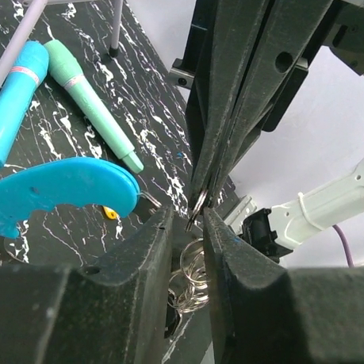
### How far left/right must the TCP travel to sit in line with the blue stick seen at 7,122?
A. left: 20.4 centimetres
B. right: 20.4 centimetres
A

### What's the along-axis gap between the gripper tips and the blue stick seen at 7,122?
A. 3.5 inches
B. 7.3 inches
B

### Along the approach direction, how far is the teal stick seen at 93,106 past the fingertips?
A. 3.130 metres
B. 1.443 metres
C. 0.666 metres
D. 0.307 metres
D

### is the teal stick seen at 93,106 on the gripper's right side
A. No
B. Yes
A

